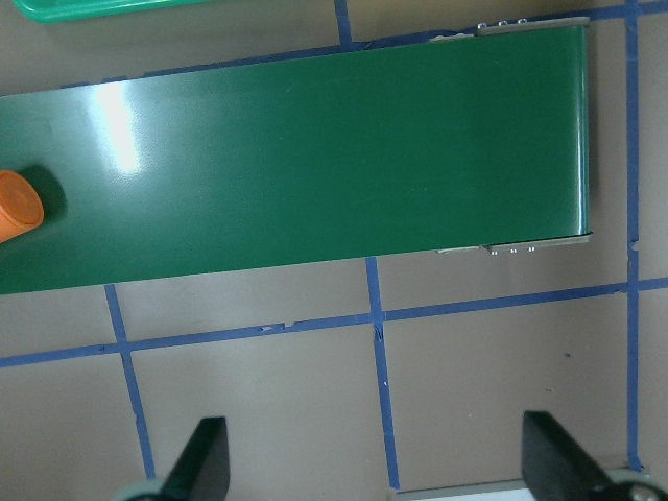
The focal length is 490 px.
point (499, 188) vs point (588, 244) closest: point (499, 188)
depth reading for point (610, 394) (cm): 47.1
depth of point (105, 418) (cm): 48.4
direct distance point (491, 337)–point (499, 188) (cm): 16.4
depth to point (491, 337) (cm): 46.0
